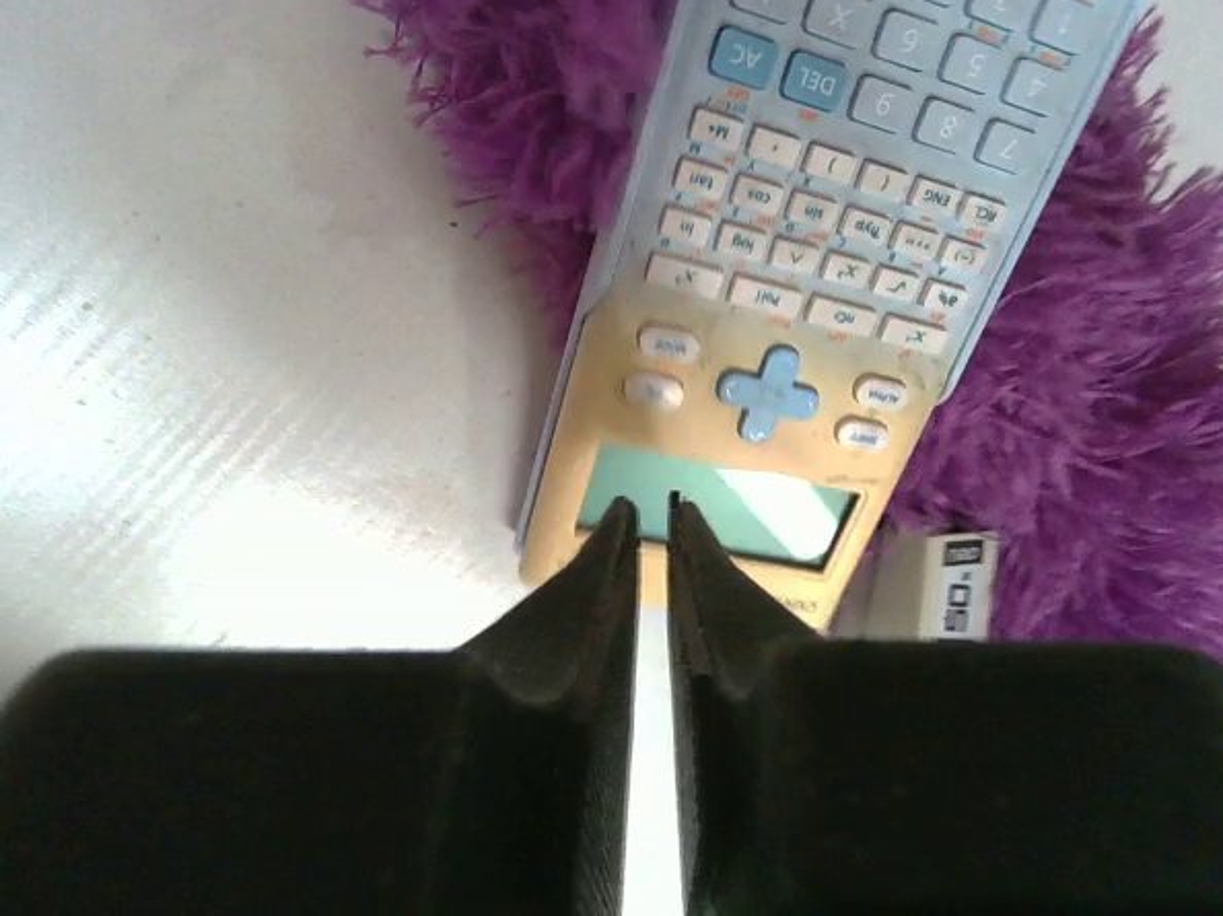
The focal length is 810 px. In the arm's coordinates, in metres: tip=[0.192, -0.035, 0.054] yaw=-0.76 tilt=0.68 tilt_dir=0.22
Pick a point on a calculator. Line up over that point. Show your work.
Calculator: at (871, 101)
Going straight down, the gripper lands at: (643, 512)
Gap right in the image ≈ 0.032 m
Gap up in the image ≈ 0.071 m
Image right, in the arm's axes = (cos(yaw), sin(yaw)) = (cos(-0.76), sin(-0.76)) = (0.725, -0.689)
Image up, in the arm's axes = (-sin(yaw), cos(yaw)) = (0.689, 0.725)
Move = gap right · image right + gap up · image up = 0.032 · (0.725, -0.689) + 0.071 · (0.689, 0.725) = (0.072, 0.029) m
New position = tip + move = (0.192, -0.035) + (0.072, 0.029) = (0.264, -0.006) m
Distance to move = √(0.072² + 0.029²) = 0.078 m
Lined up to begin with (within 0.02 m)? 0.078 ≥ 0.02, so no
